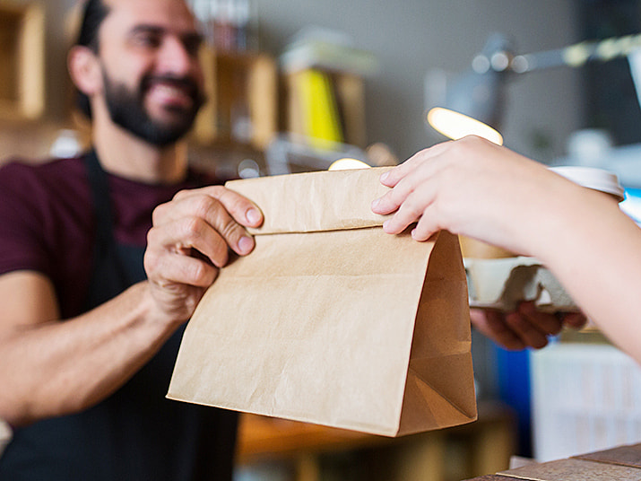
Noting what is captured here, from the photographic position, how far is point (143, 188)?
4.52ft

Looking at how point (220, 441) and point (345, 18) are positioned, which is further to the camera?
point (345, 18)

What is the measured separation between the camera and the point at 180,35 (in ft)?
4.74

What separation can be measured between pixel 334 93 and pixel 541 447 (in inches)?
69.4

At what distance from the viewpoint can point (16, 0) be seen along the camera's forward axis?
7.89 feet

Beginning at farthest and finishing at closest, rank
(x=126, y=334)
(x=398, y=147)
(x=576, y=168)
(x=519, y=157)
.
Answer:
1. (x=398, y=147)
2. (x=126, y=334)
3. (x=576, y=168)
4. (x=519, y=157)

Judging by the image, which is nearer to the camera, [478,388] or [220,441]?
[220,441]

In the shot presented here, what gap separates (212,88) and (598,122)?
10.2 ft

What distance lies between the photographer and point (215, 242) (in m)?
0.67

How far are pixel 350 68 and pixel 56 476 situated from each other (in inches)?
97.2

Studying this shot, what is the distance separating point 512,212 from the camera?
473mm

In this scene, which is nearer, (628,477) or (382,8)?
(628,477)

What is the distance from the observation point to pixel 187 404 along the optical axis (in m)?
1.19

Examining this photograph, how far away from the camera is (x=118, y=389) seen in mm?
1154

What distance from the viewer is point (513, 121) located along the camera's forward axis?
14.7ft

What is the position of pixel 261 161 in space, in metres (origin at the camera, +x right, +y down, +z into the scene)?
(-0.27, -0.36, 3.13)

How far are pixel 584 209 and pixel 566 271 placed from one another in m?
0.04

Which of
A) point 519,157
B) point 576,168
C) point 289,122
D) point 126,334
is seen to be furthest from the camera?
point 289,122

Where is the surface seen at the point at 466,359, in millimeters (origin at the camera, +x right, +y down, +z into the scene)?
(123, 100, 580)

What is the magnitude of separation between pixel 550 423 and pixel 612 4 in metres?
3.50

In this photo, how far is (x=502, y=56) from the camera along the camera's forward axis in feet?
5.14

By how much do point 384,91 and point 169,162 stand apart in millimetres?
2435

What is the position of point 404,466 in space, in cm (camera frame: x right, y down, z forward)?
(37, 99, 303)
